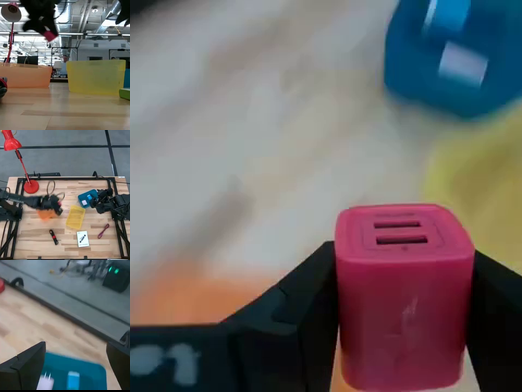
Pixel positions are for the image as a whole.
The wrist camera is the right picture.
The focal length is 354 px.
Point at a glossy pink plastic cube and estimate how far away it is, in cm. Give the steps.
Location: (403, 289)
Edges: (338, 297), (470, 297)
Size in pixels = 470 - 338 = 132 px
True size: about 3.0 cm
Depth = focal length * true size / size in pixels = 354 * 3.0 / 132 = 8.0 cm
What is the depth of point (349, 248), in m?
0.08
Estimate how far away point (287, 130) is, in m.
0.31
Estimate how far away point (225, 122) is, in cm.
30.2
